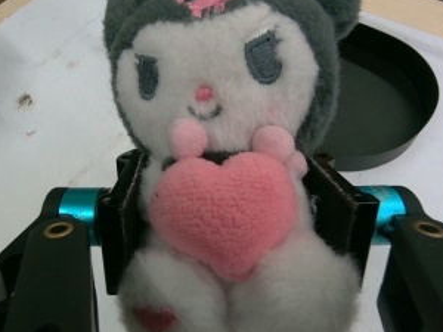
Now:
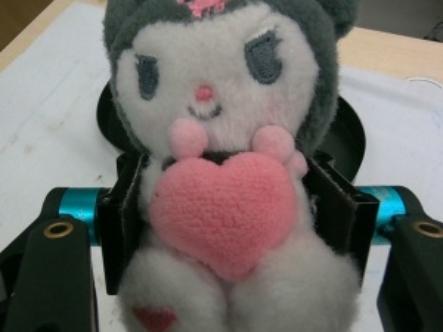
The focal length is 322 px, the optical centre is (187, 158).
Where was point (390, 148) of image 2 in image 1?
out of view
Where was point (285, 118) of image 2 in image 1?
moved
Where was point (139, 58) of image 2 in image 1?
moved
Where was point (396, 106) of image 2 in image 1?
out of view
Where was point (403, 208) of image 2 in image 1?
on the gripper
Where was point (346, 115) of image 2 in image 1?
[416, 73]
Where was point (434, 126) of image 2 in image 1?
out of view
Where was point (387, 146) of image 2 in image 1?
out of view
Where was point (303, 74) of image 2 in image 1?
moved
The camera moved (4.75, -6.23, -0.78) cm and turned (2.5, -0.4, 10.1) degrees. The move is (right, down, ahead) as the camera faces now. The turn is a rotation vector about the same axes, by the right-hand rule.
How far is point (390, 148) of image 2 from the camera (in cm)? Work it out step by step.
In image 1: out of view, so can't triangulate
Estimated depth ≈ 29.9 cm
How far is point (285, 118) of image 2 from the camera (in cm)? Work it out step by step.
In image 1: it moved, so can't triangulate
Estimated depth ≈ 7.5 cm
